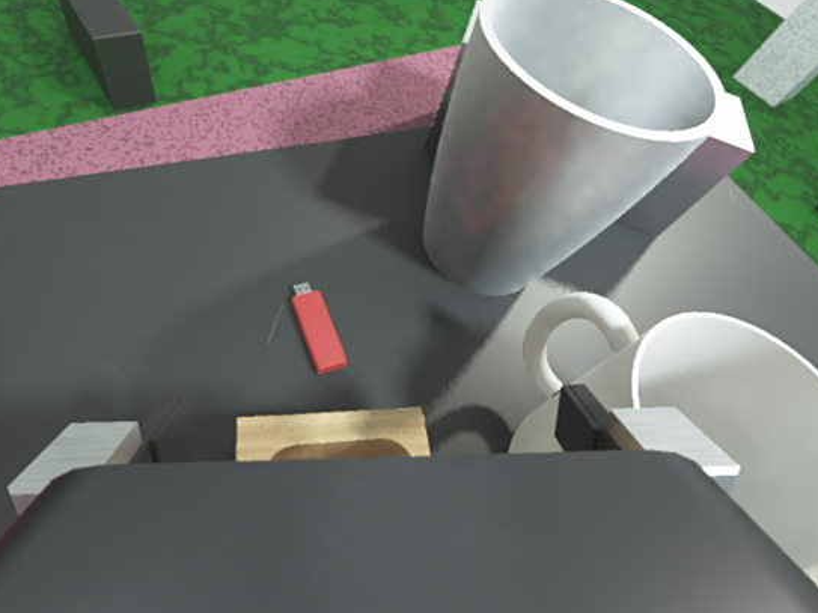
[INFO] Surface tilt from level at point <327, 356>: 1 deg
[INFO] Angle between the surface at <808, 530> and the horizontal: 89 deg
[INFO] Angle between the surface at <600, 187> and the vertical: 4 deg
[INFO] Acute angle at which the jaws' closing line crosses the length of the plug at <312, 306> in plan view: 69 deg
